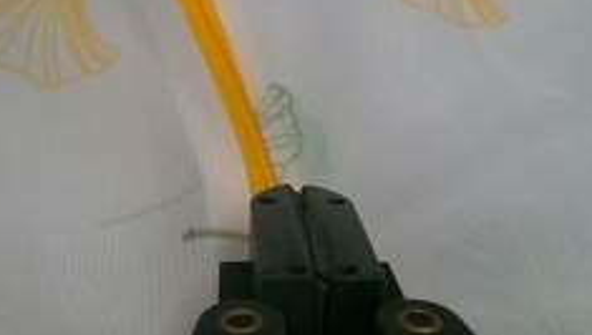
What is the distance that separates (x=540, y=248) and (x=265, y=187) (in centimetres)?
6.6

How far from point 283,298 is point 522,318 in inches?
2.87

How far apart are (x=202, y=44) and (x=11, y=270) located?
0.259 ft

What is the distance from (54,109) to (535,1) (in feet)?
0.456

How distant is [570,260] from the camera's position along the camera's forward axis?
130 mm

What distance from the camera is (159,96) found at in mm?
145

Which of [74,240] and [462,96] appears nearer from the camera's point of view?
[74,240]

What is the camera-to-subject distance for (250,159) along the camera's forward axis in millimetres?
139

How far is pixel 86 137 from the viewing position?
136mm

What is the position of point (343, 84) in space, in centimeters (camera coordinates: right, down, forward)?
(1.2, -2.2, 15.1)

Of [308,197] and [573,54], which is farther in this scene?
[573,54]

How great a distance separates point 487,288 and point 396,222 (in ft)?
0.081

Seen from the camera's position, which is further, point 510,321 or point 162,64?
point 162,64

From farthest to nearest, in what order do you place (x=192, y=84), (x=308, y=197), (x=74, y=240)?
(x=192, y=84), (x=74, y=240), (x=308, y=197)

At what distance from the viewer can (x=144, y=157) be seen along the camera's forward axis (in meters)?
0.136

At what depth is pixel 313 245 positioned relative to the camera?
0.282 ft

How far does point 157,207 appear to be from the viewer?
0.425 feet

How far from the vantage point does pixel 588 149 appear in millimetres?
143

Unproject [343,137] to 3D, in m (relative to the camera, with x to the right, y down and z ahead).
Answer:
(0.012, -0.008, 0.143)

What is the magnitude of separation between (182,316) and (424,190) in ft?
0.213

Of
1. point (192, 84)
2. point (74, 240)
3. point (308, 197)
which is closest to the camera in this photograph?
point (308, 197)

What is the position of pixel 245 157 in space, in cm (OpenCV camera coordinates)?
(-1.3, -0.2, 13.9)

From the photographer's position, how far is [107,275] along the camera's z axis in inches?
4.74
